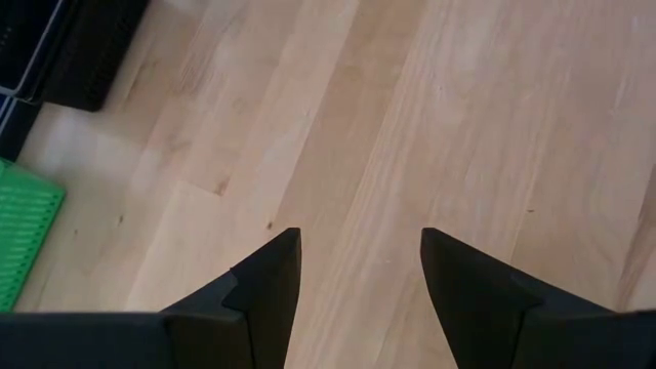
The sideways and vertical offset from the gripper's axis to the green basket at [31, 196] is 25.9 centimeters to the left and 4.4 centimeters down.
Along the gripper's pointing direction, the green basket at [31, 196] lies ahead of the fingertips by 15.6 centimeters.
